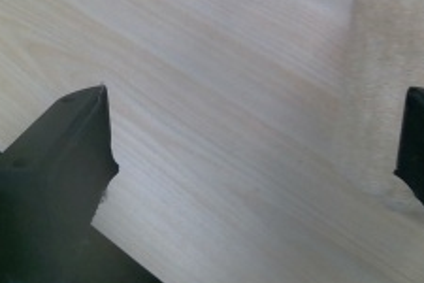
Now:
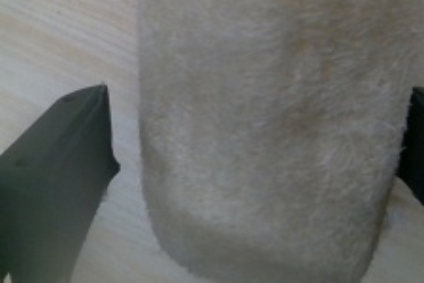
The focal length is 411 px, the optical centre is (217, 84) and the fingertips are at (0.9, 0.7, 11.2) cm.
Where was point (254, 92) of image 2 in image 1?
out of view
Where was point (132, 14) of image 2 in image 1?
[313, 36]
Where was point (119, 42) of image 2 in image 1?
[297, 55]
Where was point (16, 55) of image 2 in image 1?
[212, 56]
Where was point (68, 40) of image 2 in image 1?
[256, 50]
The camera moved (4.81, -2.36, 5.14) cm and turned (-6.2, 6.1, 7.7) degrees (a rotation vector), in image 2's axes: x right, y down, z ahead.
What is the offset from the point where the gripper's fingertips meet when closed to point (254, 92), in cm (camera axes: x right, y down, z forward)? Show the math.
Same point in image 1: out of view, so can't triangulate
Depth ≈ 8.1 cm
Right of the camera = (x − centre x) × depth ÷ focal length = (254 − 217) × 8.1 ÷ 411 = 0.7 cm
Down from the camera = (y − centre y) × depth ÷ focal length = (92 − 84) × 8.1 ÷ 411 = 0.2 cm
Offset = (right, down, depth) − fingertips = (0.7, 0.2, 8.1) − (0.9, 0.7, 11.2) = (-0.2, -0.5, -3.1) cm
Between the fingers? maybe
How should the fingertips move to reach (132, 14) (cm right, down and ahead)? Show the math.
Same point in image 1: (313, 36)
Lens distortion: small
With the camera's turn undone = (313, 36) rotated by (6.2, -6.1, -7.7) degrees = (259, -18)
Shift in x = 259 − 132 = 127 px
Pixels from centre = 259 − 217 = 42 px
Depth = (focal length × move right − pixels from centre × move ahead) ÷ shift = (411 × 4.81 − 42 × 5.14) ÷ 127 = (1976.91 − 215.88) ÷ 127 = 1761.03 ÷ 127 = 13.9 cm
Right of the camera = (x − centre x) × depth ÷ focal length = (132 − 217) × 13.9 ÷ 411 = -2.9 cm
Down from the camera = (y − centre y) × depth ÷ focal length = (14 − 84) × 13.9 ÷ 411 = -2.4 cm
Offset = (right, down, depth) − fingertips = (-2.9, -2.4, 13.9) − (0.9, 0.7, 11.2) = (-3.8, -3.1, 2.7) cm
Between the fingers? no
